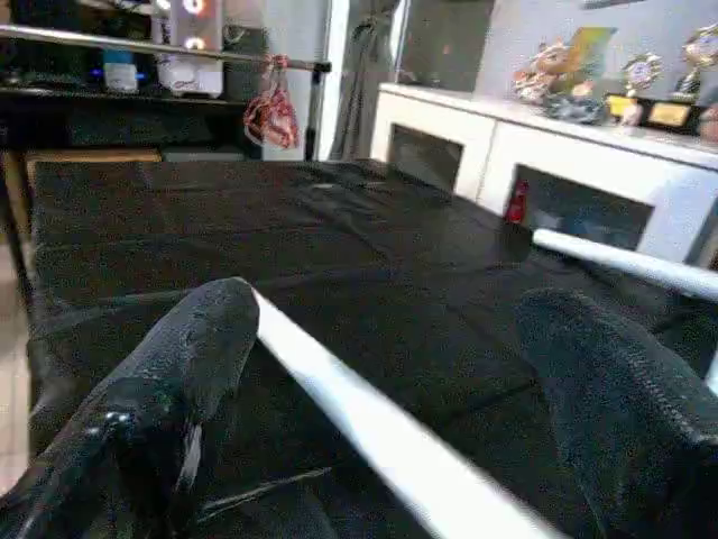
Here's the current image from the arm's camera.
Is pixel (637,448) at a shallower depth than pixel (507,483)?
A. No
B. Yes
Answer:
B
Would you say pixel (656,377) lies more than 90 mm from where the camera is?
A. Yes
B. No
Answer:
B
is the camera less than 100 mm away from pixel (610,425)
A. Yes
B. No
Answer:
A
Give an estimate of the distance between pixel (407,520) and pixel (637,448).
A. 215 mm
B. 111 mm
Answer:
A
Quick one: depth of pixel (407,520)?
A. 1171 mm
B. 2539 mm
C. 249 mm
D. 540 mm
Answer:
C
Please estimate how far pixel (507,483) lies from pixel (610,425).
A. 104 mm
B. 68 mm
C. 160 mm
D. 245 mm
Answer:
D
